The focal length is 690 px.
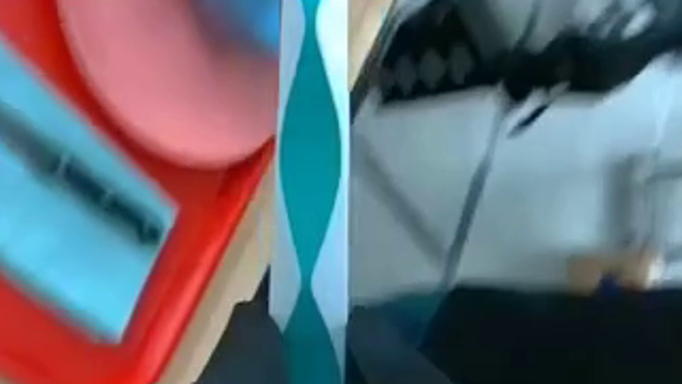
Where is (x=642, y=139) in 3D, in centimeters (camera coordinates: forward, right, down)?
(398.6, 163.6, -27.9)

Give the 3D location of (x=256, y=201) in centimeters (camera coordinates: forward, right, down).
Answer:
(60.7, -7.6, 0.9)

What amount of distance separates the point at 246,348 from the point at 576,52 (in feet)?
3.348

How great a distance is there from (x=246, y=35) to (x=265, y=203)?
0.524ft

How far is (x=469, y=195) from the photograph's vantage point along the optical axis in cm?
266.8

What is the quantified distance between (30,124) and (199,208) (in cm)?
15.7

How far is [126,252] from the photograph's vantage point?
49.1cm

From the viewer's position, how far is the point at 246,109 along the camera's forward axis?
0.592 metres

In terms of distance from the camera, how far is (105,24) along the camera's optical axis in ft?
1.599

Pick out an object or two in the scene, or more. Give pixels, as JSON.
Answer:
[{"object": "thin teal-and-white striped straw", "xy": [316, 156]}]

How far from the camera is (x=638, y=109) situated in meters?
3.959

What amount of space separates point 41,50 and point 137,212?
132mm

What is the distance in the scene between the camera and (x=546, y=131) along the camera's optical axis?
315.2 cm

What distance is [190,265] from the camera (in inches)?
21.03

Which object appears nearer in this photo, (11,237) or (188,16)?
(11,237)

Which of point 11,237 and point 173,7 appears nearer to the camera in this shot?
point 11,237

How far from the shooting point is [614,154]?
3.706 meters

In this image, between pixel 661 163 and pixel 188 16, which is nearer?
pixel 188 16
